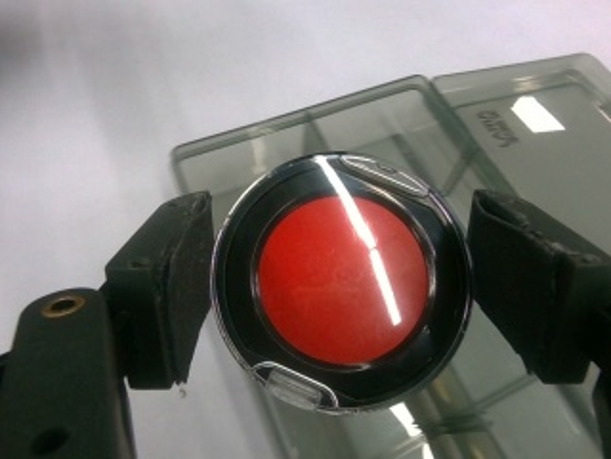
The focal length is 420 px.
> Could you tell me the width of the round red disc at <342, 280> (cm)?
3.5 centimeters.
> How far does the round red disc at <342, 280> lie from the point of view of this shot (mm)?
86 millimeters.
